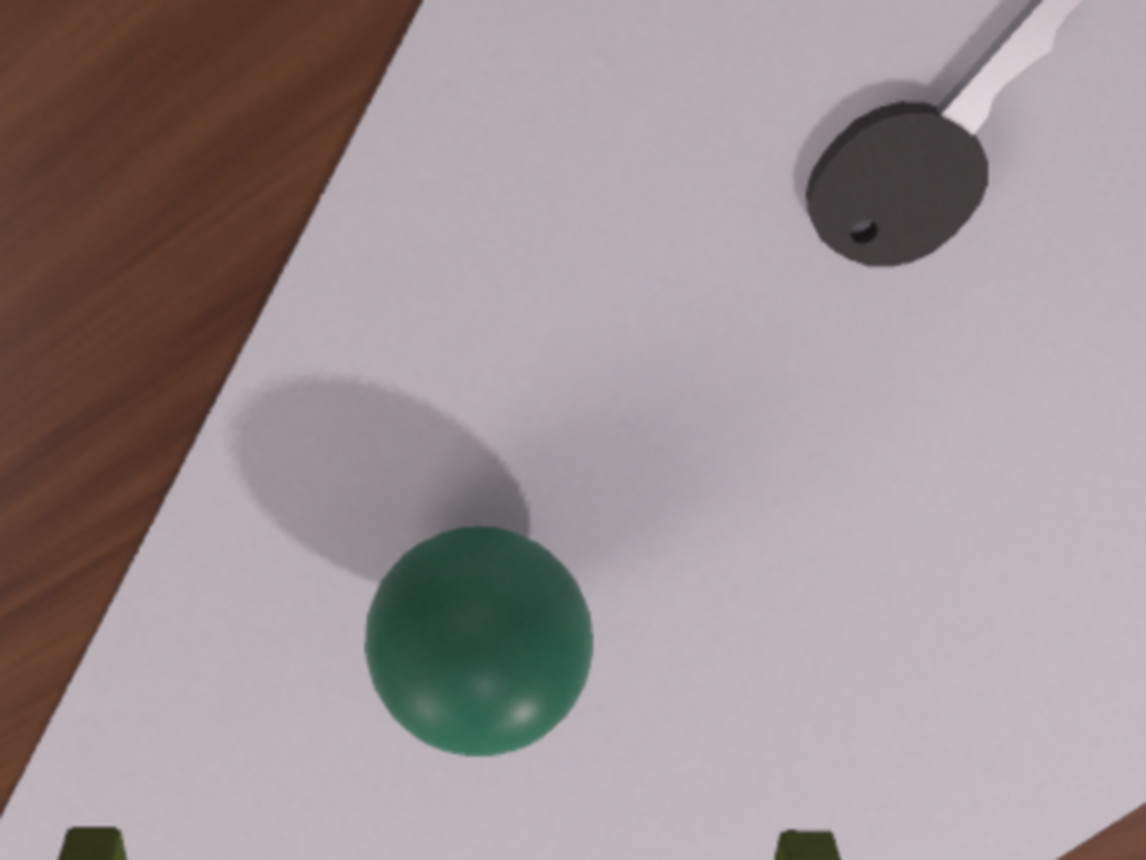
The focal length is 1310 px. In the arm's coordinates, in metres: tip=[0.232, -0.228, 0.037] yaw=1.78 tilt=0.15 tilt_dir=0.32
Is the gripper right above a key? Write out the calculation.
Key: at (927, 148)
Spot straight below the gripper: (444, 376)
Gap right in the picture ≈ 0.067 m
Gap up in the picture ≈ 0.042 m
Picture right, in the arm's axes = (cos(yaw), sin(yaw)) = (cos(1.78), sin(1.78)) = (-0.208, 0.978)
Picture up, in the arm's axes = (-sin(yaw), cos(yaw)) = (-0.978, -0.208)
Move = gap right * picture right + gap up * picture up = 0.067 * (-0.208, 0.978) + 0.042 * (-0.978, -0.208) = (-0.055, 0.057) m
Goal = tip + move = (0.232, -0.228) + (-0.055, 0.057) = (0.177, -0.171) m
Distance to move = sqrt((-0.055)^2 + 0.057^2) = 0.079 m
Lined up (within 0.02 m)? 0.079 >= 0.02, so no
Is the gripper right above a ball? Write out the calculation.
Ball: at (478, 641)
Spot straight below the gripper: (444, 376)
Gap right in the picture ≈ 0.005 m
Gap up in the picture ≈ -0.028 m
Picture right, in the arm's axes = (cos(yaw), sin(yaw)) = (cos(1.78), sin(1.78)) = (-0.208, 0.978)
Picture up, in the arm's axes = (-sin(yaw), cos(yaw)) = (-0.978, -0.208)
Move = gap right * picture right + gap up * picture up = 0.005 * (-0.208, 0.978) + (-0.028) * (-0.978, -0.208) = (0.026, 0.011) m
Goal = tip + move = (0.232, -0.228) + (0.026, 0.011) = (0.258, -0.217) m
Distance to move = sqrt(0.026^2 + 0.011^2) = 0.028 m
Lined up (within 0.02 m)? 0.028 >= 0.02, so no
